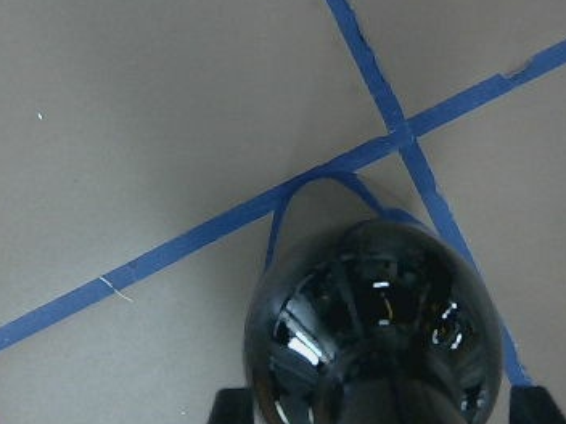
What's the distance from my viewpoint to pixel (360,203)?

13.9 in

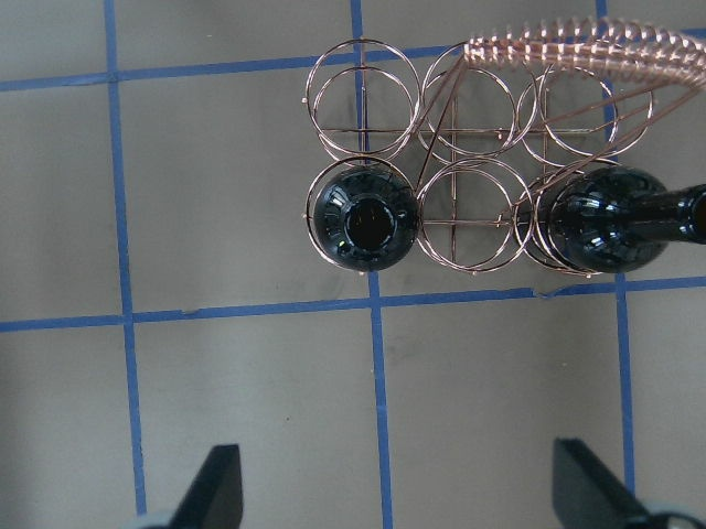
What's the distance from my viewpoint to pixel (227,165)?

19.7 in

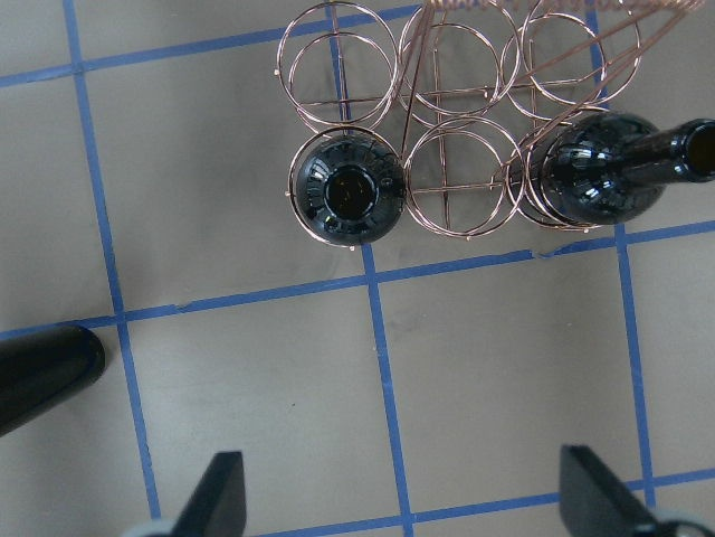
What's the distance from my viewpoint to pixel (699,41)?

18.6 in

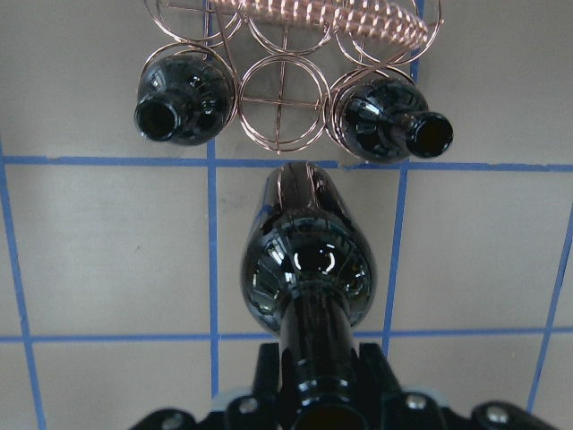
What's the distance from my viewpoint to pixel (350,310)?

7.9 in

